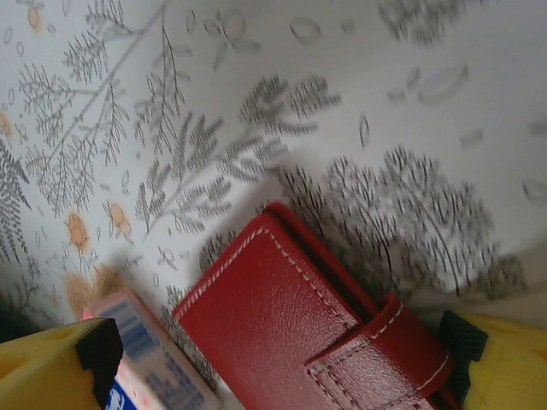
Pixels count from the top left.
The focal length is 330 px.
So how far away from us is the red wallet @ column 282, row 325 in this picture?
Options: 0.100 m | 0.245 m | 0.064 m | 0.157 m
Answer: 0.100 m
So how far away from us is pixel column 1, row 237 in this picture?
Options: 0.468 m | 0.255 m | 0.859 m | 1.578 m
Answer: 0.255 m
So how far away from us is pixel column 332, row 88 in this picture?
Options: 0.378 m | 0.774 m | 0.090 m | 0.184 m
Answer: 0.090 m
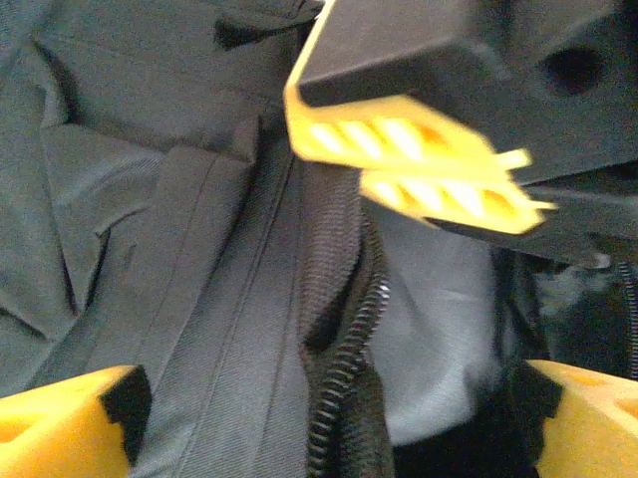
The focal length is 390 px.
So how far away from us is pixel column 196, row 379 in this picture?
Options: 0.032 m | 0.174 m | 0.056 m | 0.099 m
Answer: 0.174 m
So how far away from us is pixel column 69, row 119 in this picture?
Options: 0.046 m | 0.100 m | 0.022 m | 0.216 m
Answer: 0.216 m
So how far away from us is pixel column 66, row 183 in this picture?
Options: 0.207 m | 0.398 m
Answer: 0.207 m
